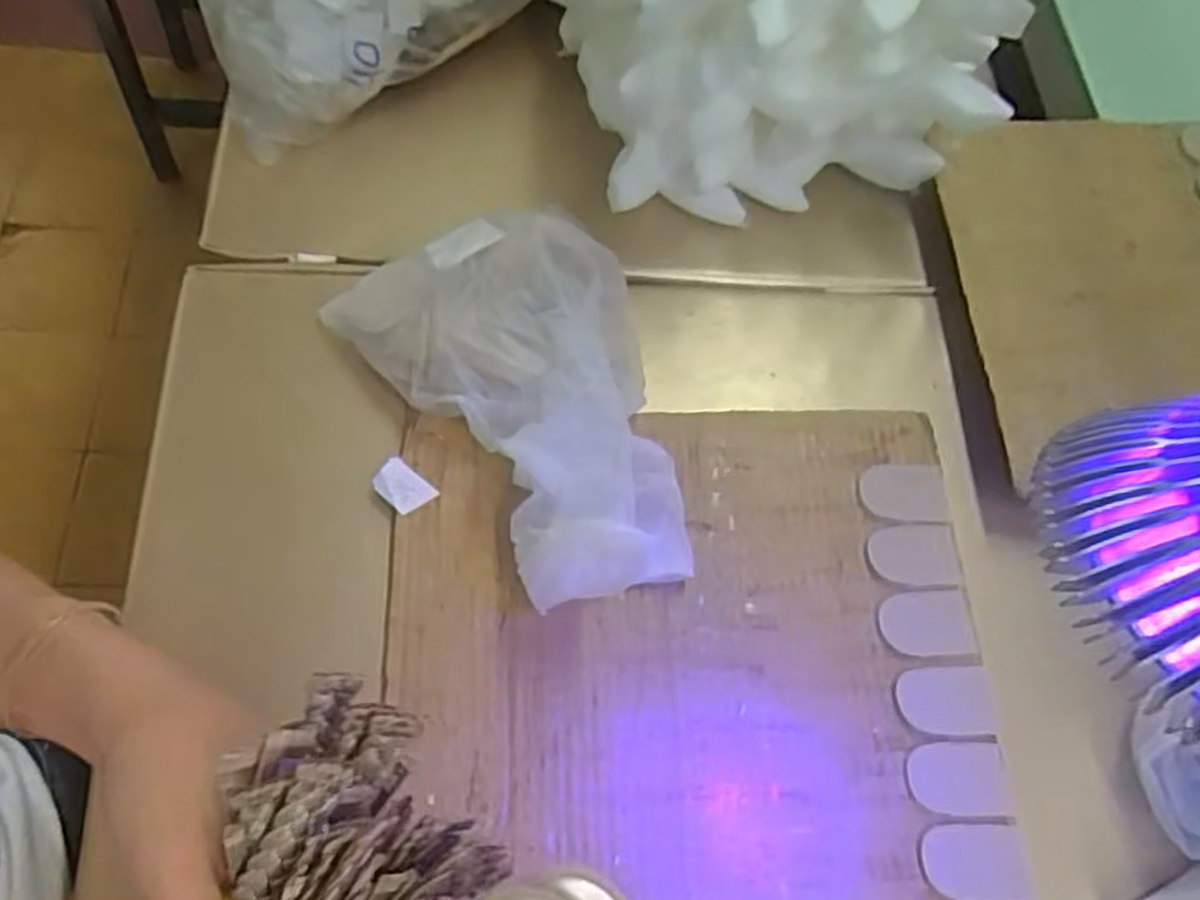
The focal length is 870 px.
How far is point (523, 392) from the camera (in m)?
0.397
